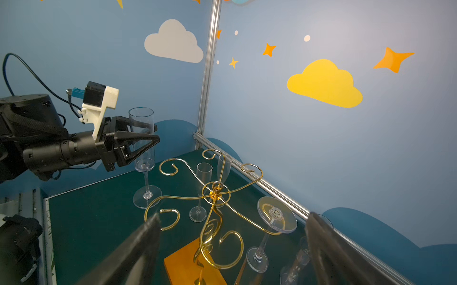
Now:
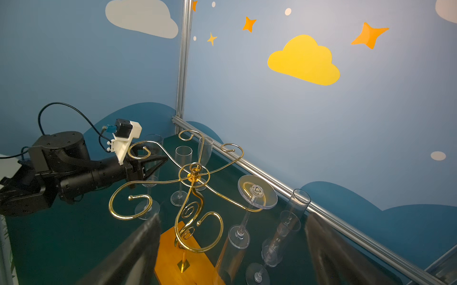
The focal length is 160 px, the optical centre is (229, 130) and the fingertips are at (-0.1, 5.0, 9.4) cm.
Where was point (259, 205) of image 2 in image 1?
[278, 228]
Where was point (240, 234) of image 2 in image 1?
[258, 257]
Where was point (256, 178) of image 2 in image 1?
[276, 200]
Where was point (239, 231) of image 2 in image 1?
[257, 253]
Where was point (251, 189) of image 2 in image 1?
[270, 212]
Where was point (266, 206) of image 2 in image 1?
[286, 230]
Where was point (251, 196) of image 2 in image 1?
[271, 218]
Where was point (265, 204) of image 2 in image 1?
[284, 228]
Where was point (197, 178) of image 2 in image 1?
[218, 196]
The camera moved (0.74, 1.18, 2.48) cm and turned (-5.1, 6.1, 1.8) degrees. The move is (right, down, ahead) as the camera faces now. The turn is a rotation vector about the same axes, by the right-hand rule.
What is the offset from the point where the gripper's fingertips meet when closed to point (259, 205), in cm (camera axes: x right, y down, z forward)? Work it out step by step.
In image 1: (278, 228)
Lens distortion: small
With the camera's turn undone = (278, 228) rotated by (5.1, -6.1, -1.8) degrees = (261, 206)
Shift in x = 261 - 259 = 2 px, too small to triangulate
Depth by eye ≈ 25.1 cm
Right of the camera ≈ 4.7 cm
Down from the camera ≈ 11.0 cm
Offset = (right, down, depth) - fingertips = (4.7, 11.0, 25.1) - (-0.1, 5.0, 9.4) = (4.8, 6.0, 15.7) cm
Is that point where the fingertips would close? no
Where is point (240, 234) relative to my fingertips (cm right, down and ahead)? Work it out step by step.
In image 1: (258, 257)
Lens distortion: small
With the camera's turn undone = (258, 257) rotated by (5.1, -6.1, -1.8) degrees = (243, 233)
Shift in x = 243 - 240 = 3 px, too small to triangulate
Depth by eye ≈ 30.7 cm
Right of the camera ≈ 2.0 cm
Down from the camera ≈ 18.8 cm
Offset = (right, down, depth) - fingertips = (2.0, 18.8, 30.7) - (-0.1, 5.0, 9.4) = (2.1, 13.8, 21.3) cm
Is that point where the fingertips would close? no
